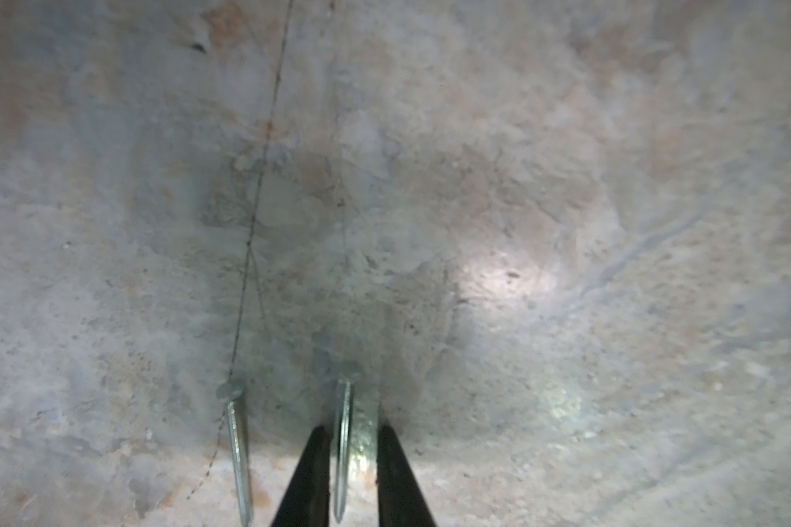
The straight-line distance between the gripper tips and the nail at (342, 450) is 0.5 cm.
